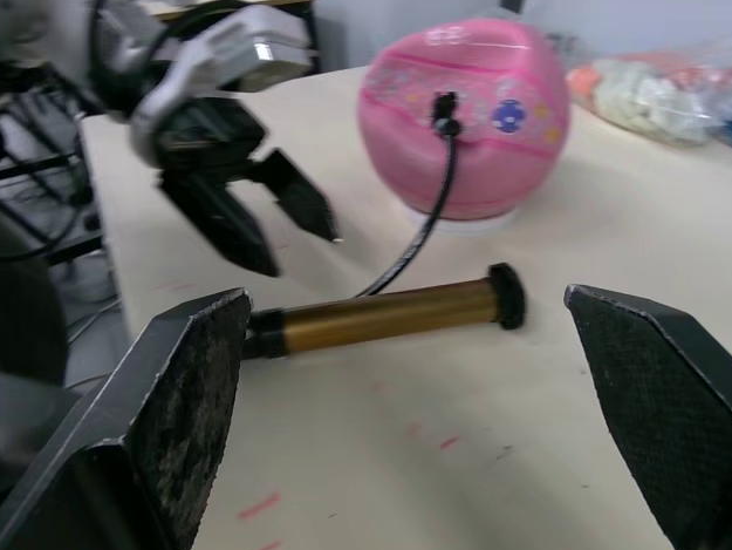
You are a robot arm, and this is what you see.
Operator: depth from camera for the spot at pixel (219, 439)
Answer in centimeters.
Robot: 8.0
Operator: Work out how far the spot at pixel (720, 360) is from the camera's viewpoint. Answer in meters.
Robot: 0.065
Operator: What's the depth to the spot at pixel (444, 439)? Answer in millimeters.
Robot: 242
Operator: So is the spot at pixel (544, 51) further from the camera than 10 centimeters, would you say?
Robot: Yes.
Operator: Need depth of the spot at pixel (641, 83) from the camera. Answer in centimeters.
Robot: 53.9
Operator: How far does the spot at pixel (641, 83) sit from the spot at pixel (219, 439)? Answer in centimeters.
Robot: 63.5
